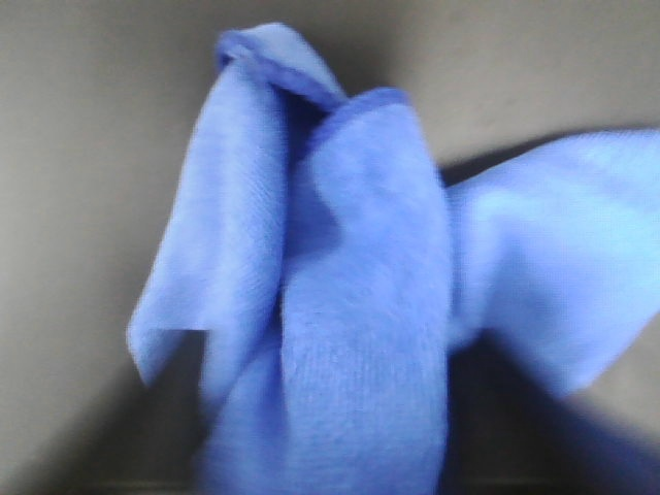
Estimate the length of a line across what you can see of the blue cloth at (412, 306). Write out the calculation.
Actual size ≈ 12.6 cm
Opposite edges: (164, 236), (611, 362)
Apparent size = √((611 - 164)² + (362 - 236)²) = 464 px
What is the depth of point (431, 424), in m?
0.097
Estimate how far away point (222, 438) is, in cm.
11.0
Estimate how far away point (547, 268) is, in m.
0.134
